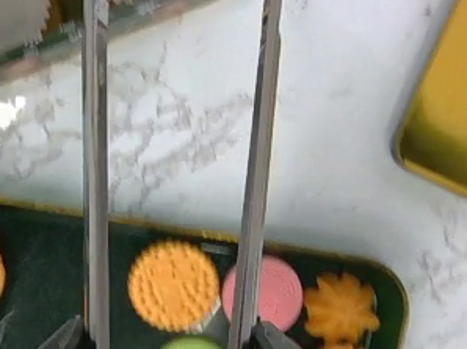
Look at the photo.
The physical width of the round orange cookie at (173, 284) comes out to 48 mm.
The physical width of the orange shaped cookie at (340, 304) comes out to 37 mm.
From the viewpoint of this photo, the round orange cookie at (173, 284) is 328 mm away.
